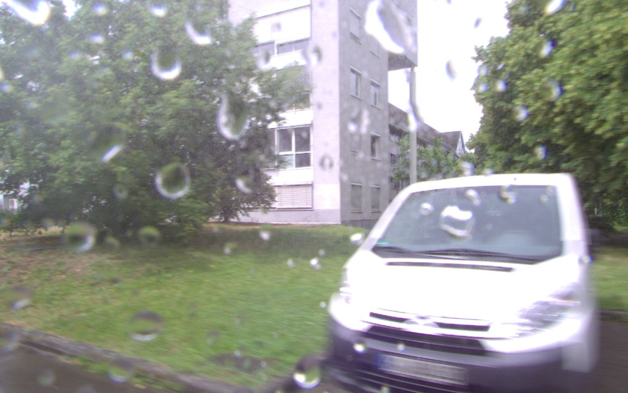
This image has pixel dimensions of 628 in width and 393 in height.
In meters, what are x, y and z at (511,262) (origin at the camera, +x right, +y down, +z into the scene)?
(1.42, 0.46, 3.01)

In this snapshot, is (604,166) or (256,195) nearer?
(604,166)

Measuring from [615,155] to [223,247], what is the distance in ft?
36.7

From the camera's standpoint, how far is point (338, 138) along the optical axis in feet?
71.0

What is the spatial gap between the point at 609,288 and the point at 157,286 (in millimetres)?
7952

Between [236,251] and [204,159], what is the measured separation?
2395 mm

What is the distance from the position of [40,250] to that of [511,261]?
921 centimetres

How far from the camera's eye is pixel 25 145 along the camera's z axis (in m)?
8.46

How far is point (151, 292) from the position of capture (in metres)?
6.70

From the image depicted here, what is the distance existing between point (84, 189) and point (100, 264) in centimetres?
201

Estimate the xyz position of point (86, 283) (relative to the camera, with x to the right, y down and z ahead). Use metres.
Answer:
(-3.99, 1.47, 7.19)

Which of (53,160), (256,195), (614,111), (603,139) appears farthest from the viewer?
(256,195)

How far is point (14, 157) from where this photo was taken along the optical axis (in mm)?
9322

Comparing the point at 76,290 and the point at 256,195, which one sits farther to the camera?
the point at 256,195

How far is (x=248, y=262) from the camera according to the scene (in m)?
8.62

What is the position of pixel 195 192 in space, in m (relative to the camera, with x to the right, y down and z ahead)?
(-2.81, -0.10, 9.80)

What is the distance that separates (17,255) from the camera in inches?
325

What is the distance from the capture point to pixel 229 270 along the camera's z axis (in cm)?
795

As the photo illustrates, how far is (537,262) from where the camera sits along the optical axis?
295 centimetres

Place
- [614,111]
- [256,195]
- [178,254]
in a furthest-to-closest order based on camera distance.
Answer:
[256,195]
[614,111]
[178,254]

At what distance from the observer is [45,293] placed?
265 inches

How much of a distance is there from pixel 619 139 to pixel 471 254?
36.9 feet

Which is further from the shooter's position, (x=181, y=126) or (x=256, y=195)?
(x=256, y=195)
